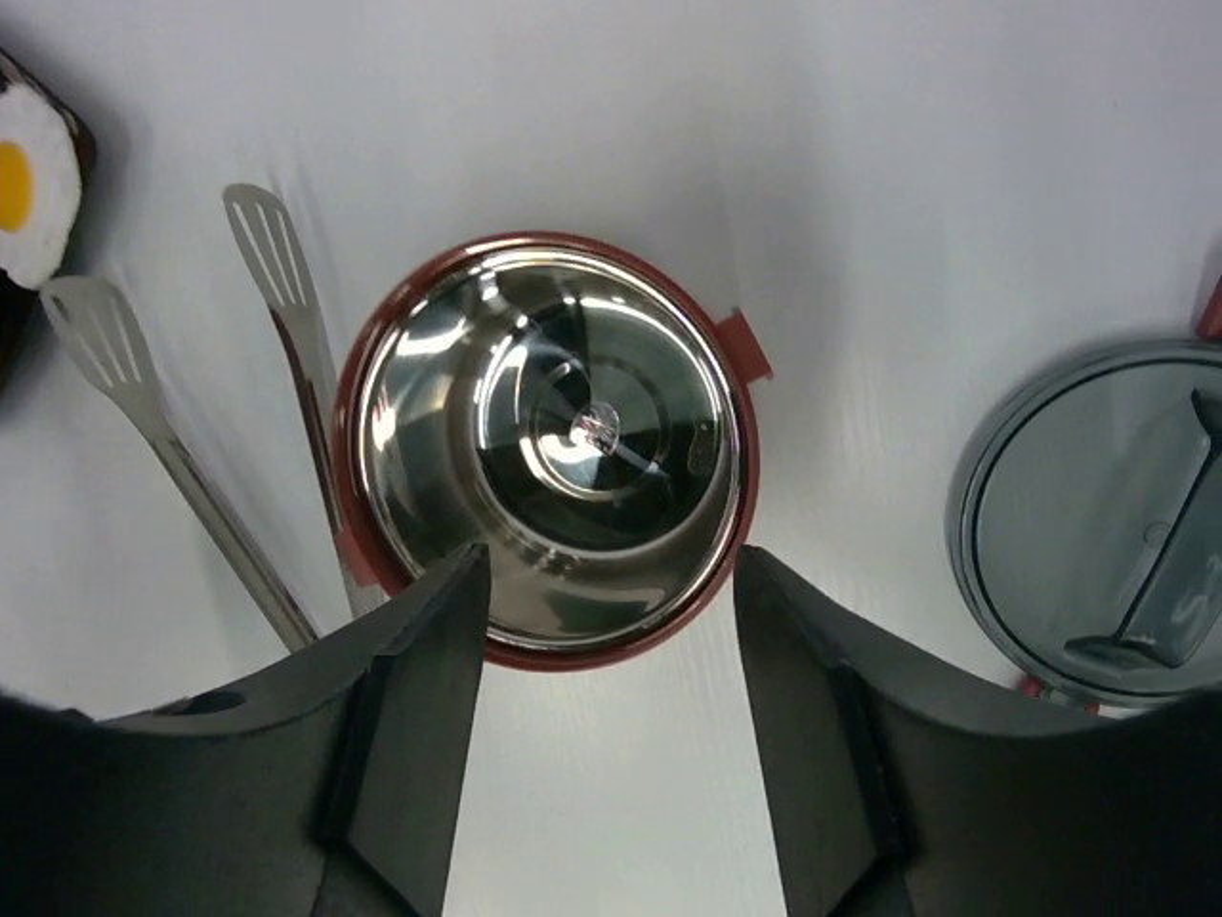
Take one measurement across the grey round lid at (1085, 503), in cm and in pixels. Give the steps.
True size ~ 13.4 cm
Opposite edges: (1085, 358), (1085, 696)
Size in pixels = 696 - 358 = 338 px
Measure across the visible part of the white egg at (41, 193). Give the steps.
True size ~ 8.1 cm
Opposite edges: (41, 96), (41, 283)
Size in pixels = 283 - 96 = 187 px
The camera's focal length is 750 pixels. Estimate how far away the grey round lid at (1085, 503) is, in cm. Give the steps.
Distance = focal length * true size / size in pixels = 750 * 13.4 / 338 = 29.7 cm
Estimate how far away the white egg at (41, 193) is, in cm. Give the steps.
Distance = focal length * true size / size in pixels = 750 * 8.1 / 187 = 32.5 cm
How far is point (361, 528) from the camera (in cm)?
26.0
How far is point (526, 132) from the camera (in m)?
0.315
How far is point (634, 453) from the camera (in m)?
0.327
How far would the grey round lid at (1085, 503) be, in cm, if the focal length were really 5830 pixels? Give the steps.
Distance = focal length * true size / size in pixels = 5830 * 13.4 / 338 = 231.1 cm
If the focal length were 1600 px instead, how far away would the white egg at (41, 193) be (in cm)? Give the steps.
Distance = focal length * true size / size in pixels = 1600 * 8.1 / 187 = 69.3 cm
